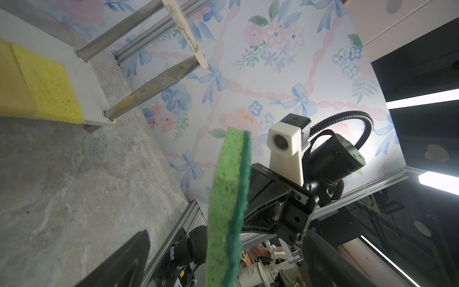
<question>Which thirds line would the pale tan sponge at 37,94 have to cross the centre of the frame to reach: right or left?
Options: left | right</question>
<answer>right</answer>
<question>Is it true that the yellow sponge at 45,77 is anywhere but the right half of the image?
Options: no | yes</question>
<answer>yes</answer>
